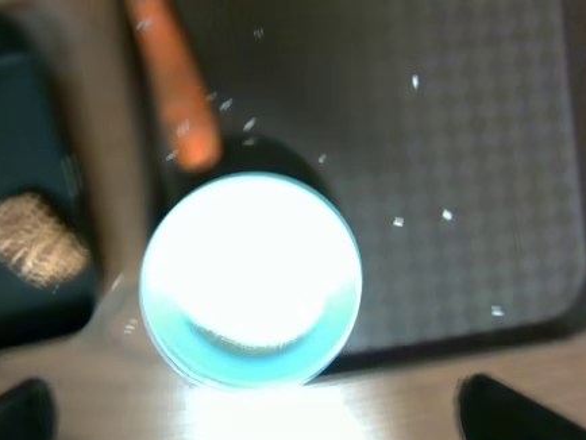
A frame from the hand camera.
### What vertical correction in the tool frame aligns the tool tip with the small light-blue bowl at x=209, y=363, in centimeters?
It's 10.5 centimeters down.

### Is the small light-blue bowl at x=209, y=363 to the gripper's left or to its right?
Going by the photo, left.

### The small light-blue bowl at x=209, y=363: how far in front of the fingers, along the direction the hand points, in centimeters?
13.0 centimeters along the approach axis.

